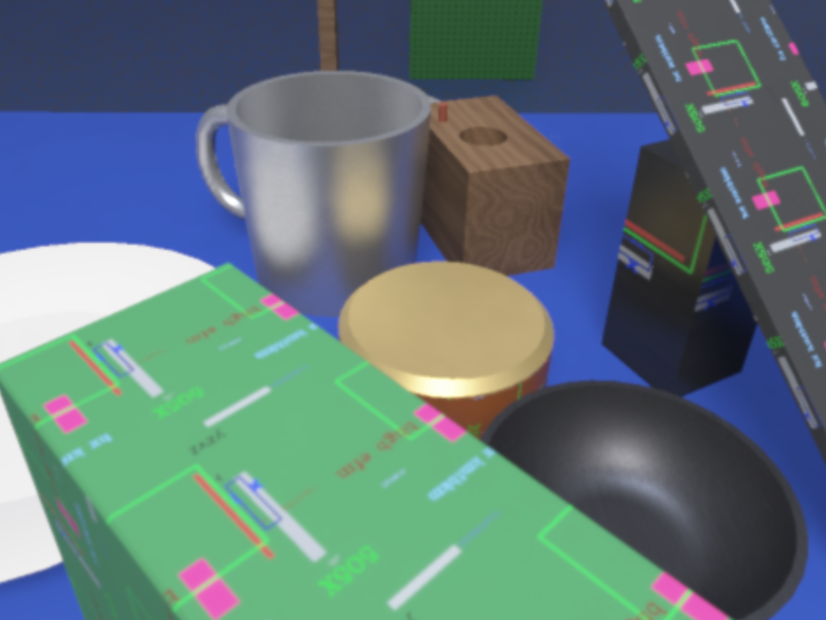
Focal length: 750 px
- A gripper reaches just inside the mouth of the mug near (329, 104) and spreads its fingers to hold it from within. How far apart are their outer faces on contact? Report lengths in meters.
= 0.08
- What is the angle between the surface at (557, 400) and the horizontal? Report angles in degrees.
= 74
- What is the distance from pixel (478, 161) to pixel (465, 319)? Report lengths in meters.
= 0.09
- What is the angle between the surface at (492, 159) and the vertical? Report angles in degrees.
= 89
